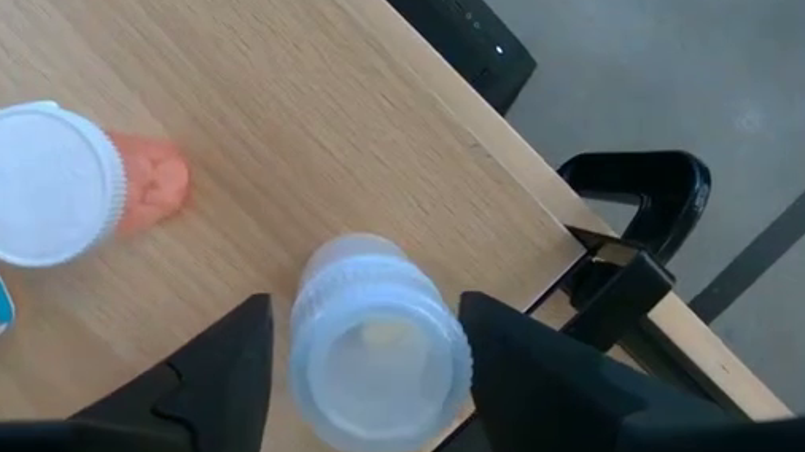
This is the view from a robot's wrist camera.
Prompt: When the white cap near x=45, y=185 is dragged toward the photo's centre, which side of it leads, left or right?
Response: right

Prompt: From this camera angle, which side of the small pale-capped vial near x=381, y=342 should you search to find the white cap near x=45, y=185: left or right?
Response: left

